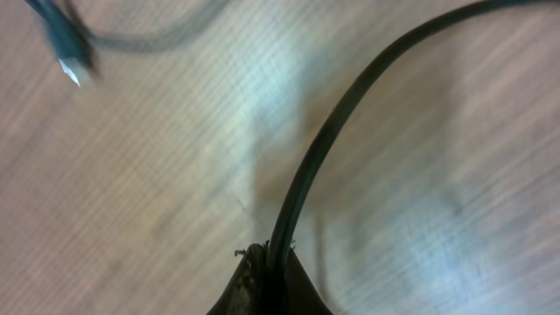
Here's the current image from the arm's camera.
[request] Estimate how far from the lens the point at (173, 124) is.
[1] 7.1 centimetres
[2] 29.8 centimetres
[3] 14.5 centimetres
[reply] [3]
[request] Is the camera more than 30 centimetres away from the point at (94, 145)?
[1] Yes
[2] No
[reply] [2]
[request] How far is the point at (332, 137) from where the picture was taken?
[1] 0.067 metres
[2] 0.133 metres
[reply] [2]
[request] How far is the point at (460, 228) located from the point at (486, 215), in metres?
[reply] 0.012 metres
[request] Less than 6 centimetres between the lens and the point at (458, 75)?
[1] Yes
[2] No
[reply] [2]
